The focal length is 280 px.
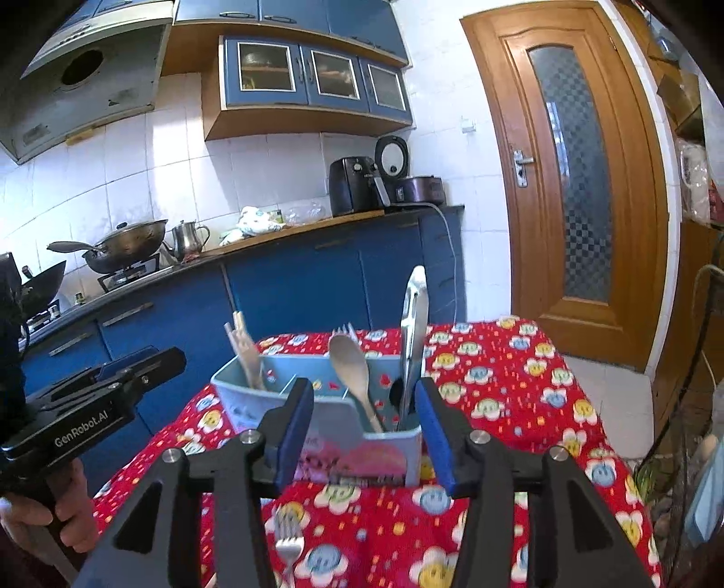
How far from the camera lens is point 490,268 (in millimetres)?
1396

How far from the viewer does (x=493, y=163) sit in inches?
45.07

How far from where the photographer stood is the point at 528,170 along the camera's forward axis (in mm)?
1006

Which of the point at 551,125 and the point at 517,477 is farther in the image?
the point at 551,125

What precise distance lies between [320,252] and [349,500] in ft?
2.45

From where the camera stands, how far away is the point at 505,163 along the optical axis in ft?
3.54

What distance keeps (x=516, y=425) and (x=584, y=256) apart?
3.935ft

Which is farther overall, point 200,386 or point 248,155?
point 248,155

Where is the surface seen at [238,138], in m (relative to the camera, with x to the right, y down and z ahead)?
(-0.580, -0.820, 1.012)

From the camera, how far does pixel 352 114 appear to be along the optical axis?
1.07 metres

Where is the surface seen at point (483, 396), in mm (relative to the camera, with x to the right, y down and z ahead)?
(145, 100, 301)

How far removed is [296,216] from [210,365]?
719 mm

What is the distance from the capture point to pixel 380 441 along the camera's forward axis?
198 millimetres

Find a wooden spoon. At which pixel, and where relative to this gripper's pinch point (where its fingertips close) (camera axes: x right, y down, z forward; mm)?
(353, 370), offset (-9, 12, 106)

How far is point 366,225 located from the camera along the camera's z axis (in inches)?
37.91

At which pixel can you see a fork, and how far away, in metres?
[288, 538], 0.170 metres

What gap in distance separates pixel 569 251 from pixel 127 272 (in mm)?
1769

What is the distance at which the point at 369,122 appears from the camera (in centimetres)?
123.2

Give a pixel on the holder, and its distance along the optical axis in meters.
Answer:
[326, 434], 0.202 meters

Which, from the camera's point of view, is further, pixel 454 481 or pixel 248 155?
pixel 248 155
